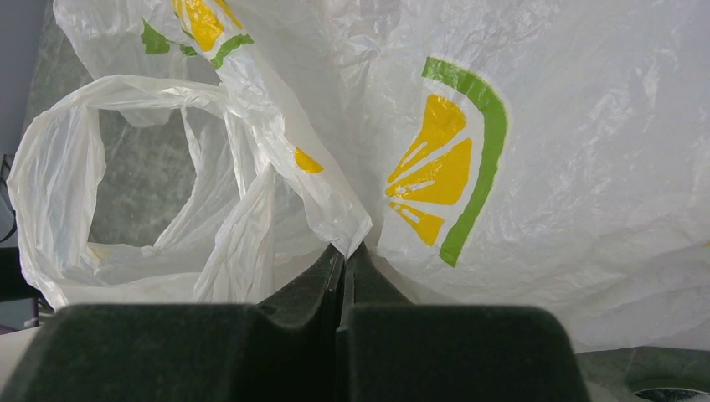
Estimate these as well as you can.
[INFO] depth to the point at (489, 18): 17.9cm
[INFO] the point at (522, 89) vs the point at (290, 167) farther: the point at (522, 89)
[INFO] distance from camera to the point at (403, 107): 20.4cm
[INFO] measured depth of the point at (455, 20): 18.8cm
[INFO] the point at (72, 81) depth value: 46.8cm
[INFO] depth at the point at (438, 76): 19.4cm
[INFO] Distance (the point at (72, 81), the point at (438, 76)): 50.7cm
